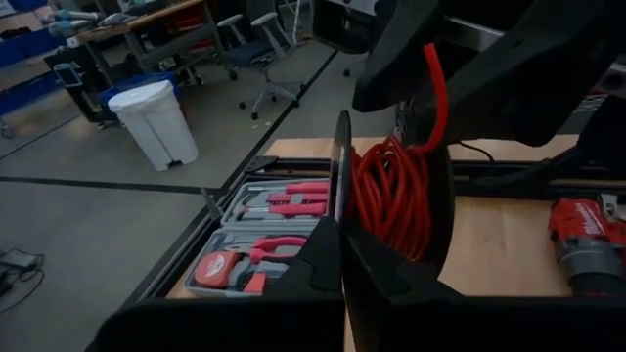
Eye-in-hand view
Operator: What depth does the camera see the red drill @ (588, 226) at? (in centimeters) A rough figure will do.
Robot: 35 cm
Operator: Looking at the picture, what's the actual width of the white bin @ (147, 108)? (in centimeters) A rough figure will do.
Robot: 39 cm
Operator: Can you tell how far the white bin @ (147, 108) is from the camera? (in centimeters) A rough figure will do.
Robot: 222 cm
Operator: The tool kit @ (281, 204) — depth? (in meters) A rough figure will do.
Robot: 0.57 m
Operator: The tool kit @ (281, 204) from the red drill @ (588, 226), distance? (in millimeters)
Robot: 430 mm
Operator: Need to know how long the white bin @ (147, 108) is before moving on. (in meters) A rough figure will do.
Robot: 0.62 m
